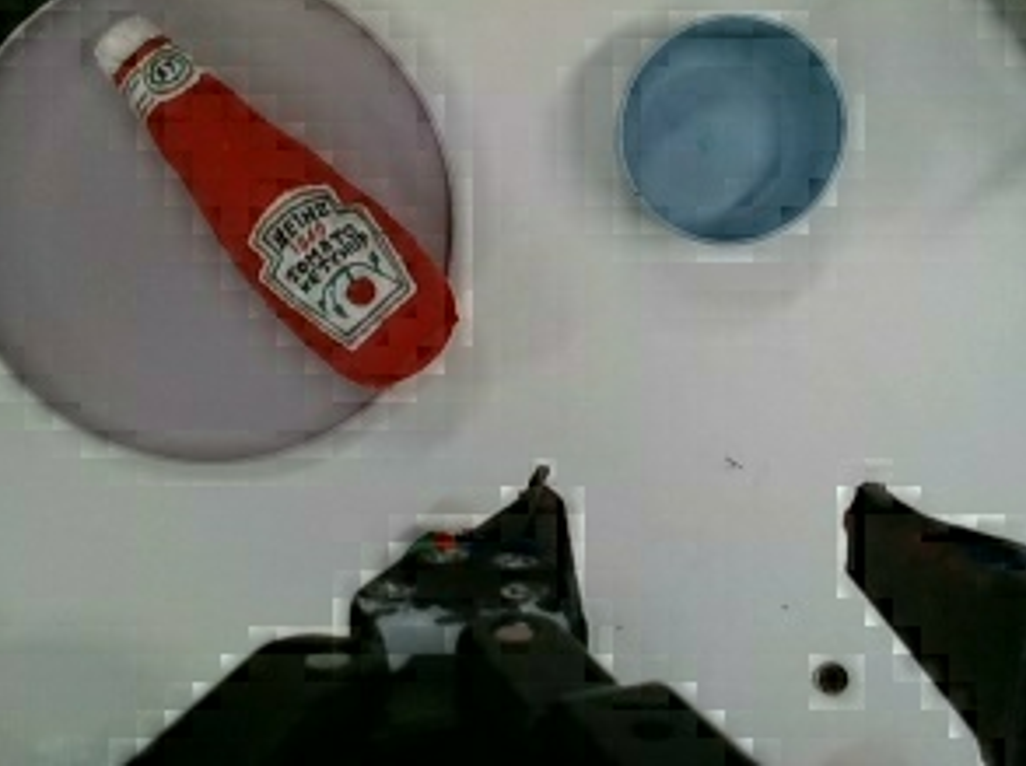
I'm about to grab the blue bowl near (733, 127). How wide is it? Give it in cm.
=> 11.1 centimetres.
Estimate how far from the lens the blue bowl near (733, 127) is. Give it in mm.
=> 552 millimetres.
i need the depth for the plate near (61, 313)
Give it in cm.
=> 55.0 centimetres.
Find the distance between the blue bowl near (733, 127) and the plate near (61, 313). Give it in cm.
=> 35.5 centimetres.
